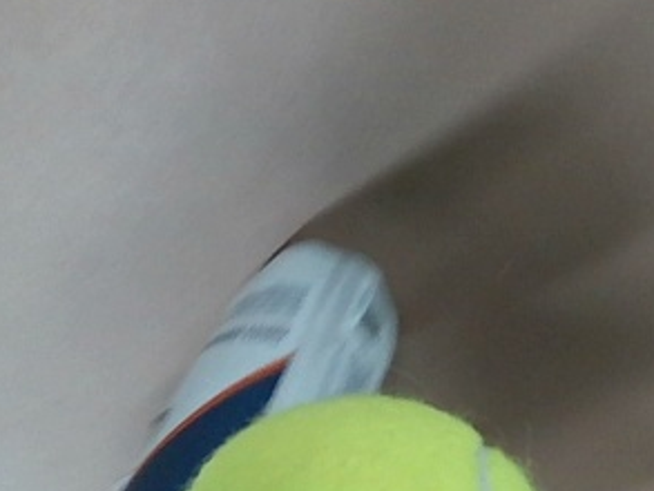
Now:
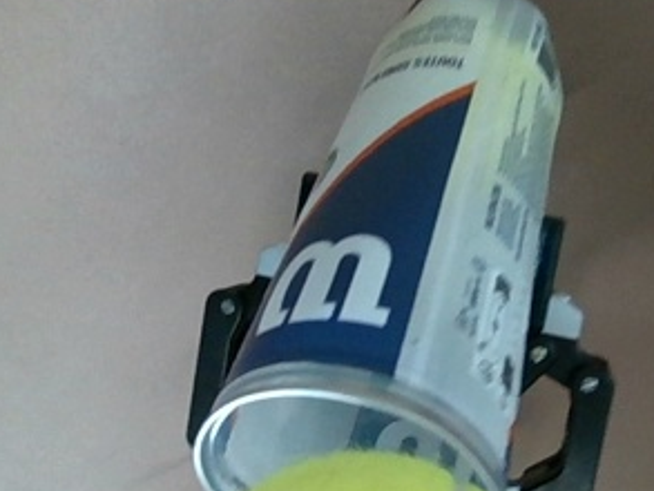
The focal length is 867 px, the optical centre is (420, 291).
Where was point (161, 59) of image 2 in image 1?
[51, 284]
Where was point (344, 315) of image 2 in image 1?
out of view
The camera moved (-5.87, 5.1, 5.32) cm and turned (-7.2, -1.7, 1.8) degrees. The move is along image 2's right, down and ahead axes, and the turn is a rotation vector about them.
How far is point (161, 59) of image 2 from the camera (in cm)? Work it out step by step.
In image 1: (51, 284)
Lens distortion: small
Corrected for the turn = (51, 284) rotated by (7.2, 1.7, -1.8) degrees = (76, 186)
Shift in y = 186 - 59 = 127 px
Pixels from centre = 186 - 291 = -105 px
Depth = (focal length × move down - pixels from centre × move ahead) / shift = (867 × 5.1 - (-105) × 5.32) / 127 = (4421.7 - (-558.6)) / 127 = 4980.3 / 127 = 39.2 cm
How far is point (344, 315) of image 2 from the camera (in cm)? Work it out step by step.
In image 1: out of view, so can't triangulate
Estimated depth ≈ 20.5 cm
